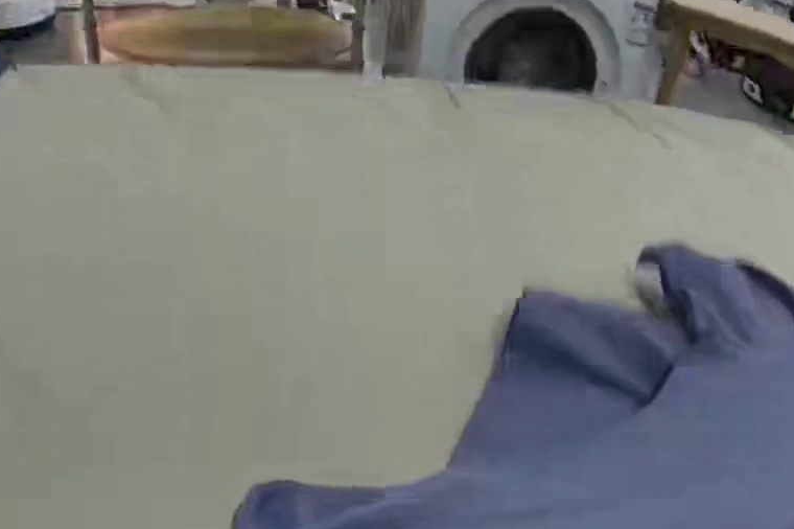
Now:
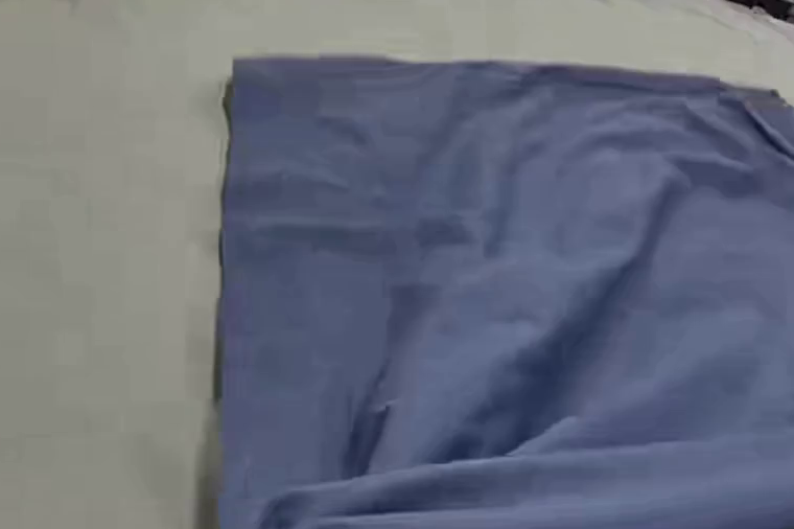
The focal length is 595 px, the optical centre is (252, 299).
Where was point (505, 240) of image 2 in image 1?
[562, 446]
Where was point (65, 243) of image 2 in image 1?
[177, 404]
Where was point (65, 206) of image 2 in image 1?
[174, 363]
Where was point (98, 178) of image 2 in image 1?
[203, 335]
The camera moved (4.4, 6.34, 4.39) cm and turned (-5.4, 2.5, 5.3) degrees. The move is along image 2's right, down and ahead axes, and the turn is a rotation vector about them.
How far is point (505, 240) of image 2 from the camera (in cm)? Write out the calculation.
Same point in image 1: (562, 446)
Lens distortion: too large to triangulate
Depth by eye ≈ 25.8 cm
